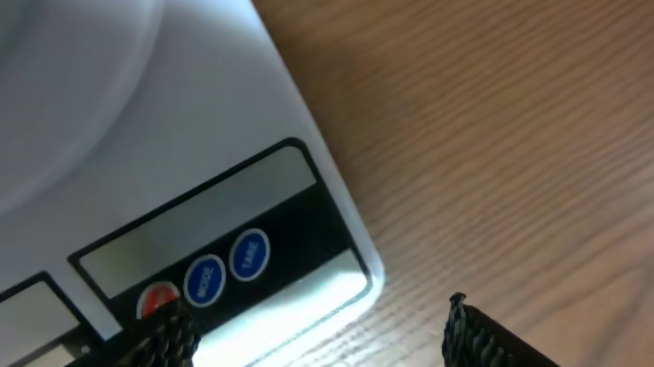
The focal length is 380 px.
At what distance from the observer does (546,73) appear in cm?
15.1

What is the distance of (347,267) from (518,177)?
81 mm

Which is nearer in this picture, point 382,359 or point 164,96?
point 164,96

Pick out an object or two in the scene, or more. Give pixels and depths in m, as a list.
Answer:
- scale (210, 217): 0.102 m
- desk (507, 124): 0.147 m

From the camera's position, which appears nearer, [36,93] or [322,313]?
[36,93]

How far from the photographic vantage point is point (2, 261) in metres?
0.09

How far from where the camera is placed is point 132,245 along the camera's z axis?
3.84 inches

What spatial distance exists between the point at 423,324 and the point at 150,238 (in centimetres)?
10.1

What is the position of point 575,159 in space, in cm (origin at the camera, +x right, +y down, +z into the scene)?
(10.2, -1.0, 15.6)

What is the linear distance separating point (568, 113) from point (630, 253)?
7.0cm

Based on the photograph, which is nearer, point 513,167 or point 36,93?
point 36,93

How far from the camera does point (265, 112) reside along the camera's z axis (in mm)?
103

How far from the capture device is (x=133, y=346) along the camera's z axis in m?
0.07

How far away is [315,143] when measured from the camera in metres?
0.11

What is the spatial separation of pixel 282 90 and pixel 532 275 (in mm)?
124

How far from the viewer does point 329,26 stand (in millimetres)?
129

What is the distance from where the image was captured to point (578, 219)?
15.7 cm

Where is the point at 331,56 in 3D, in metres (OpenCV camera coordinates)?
(0.002, -0.043, 0.129)
